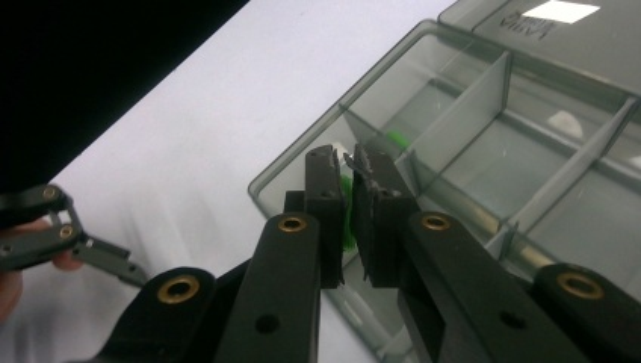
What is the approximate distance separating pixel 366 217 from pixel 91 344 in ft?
0.762

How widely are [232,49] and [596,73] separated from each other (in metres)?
0.269

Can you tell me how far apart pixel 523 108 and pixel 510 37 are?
49 mm

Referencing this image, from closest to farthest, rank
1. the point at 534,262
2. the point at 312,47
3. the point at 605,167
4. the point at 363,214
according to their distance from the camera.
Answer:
the point at 363,214
the point at 534,262
the point at 605,167
the point at 312,47

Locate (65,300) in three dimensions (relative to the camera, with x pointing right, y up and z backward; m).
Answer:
(-0.191, -0.090, -0.245)

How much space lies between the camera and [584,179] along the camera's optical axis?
0.146 metres

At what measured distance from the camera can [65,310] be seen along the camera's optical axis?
24.0 cm

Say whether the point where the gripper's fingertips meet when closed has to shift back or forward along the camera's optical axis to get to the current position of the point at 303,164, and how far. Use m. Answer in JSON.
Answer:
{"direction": "forward", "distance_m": 0.063}

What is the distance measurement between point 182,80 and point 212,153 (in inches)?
4.27

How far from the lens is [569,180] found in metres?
0.134

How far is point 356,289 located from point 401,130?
94mm

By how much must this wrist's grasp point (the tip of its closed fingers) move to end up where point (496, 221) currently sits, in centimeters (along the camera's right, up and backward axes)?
(5.5, -0.8, -0.6)

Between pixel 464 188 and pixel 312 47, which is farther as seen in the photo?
pixel 312 47

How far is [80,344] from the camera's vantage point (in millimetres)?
220

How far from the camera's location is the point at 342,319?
0.528 feet

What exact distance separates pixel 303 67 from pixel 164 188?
143 millimetres

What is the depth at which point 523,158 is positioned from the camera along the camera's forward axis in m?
0.161

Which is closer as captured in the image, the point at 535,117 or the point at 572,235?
the point at 572,235

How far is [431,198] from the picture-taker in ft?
0.538

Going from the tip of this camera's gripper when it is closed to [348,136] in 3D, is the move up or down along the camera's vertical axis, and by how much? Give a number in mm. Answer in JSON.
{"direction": "up", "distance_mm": 32}

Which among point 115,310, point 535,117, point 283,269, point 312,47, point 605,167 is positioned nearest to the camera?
point 283,269

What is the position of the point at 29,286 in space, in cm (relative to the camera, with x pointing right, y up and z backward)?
(-24.0, -8.7, -27.0)

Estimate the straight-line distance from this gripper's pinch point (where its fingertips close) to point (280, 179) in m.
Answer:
0.067

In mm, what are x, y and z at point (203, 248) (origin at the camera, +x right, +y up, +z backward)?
(-76, -44, -214)

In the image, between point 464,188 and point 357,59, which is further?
point 357,59

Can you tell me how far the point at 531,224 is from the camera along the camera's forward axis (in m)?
0.145

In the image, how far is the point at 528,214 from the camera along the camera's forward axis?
12.1 cm
